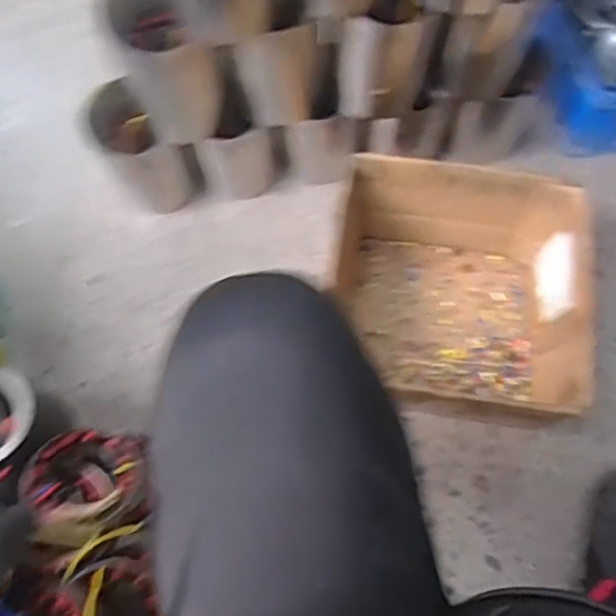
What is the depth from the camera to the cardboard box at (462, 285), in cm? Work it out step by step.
Edge pixels: (330, 287), (595, 287)
Actual span across the line of sight ≈ 33.6 cm
Apparent span = 595 − 330 = 265 px
Focal length ≈ 630 px
Depth = focal length × actual span / apparent span = 630 × 33.6 / 265 = 79.9 cm
